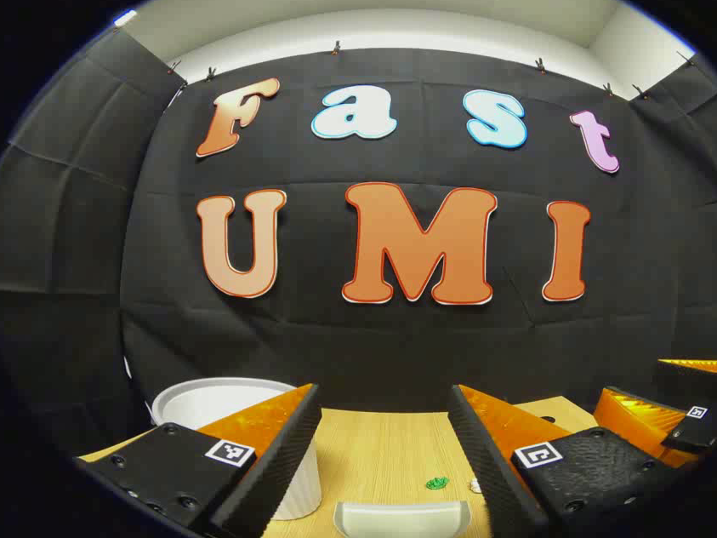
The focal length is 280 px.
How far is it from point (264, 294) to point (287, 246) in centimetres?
15.0

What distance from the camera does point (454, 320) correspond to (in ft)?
1.974

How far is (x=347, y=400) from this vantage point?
636 mm

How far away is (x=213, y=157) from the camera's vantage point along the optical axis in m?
0.692

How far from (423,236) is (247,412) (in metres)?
0.558

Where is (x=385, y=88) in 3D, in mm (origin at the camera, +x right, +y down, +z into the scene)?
(65, -601, 630)

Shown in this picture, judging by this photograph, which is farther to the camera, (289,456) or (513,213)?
(513,213)

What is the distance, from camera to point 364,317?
2.056 ft

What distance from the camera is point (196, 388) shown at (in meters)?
0.408

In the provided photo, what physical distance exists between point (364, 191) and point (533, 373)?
0.690m

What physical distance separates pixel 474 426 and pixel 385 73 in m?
0.935

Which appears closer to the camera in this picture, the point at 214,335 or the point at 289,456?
the point at 289,456

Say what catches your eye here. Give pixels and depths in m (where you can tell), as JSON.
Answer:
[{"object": "white dustpan", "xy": [402, 523]}, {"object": "white scrap", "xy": [475, 485]}, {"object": "white garbage bin", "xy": [215, 397], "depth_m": 0.404}, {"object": "wooden desktop", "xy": [368, 455]}]

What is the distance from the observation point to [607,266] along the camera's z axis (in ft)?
1.793

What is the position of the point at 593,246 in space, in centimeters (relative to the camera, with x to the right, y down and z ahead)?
(65.6, -7.0, 55.2)

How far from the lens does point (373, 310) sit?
2.046 ft

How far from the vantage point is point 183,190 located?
702mm
